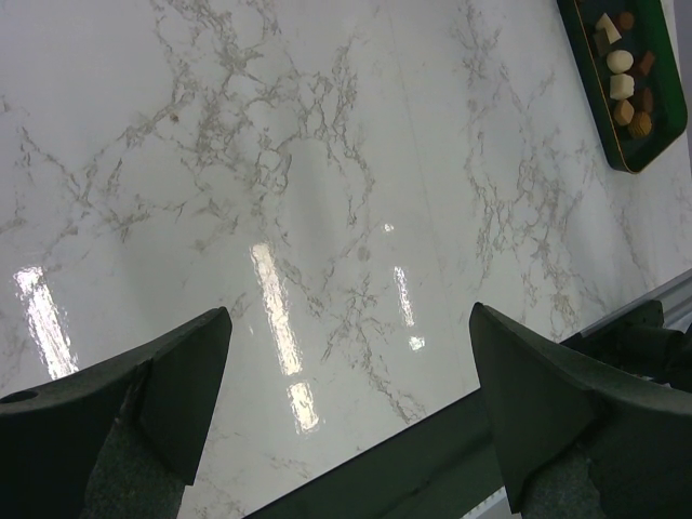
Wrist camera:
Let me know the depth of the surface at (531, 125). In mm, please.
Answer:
465 mm.
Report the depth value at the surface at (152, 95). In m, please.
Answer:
0.284 m.
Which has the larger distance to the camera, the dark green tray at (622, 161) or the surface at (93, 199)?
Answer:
The dark green tray at (622, 161).
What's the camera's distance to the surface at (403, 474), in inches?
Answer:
15.2 in.
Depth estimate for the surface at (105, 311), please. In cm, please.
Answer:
27.3 cm.
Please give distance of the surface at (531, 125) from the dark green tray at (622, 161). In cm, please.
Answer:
14.6 cm.
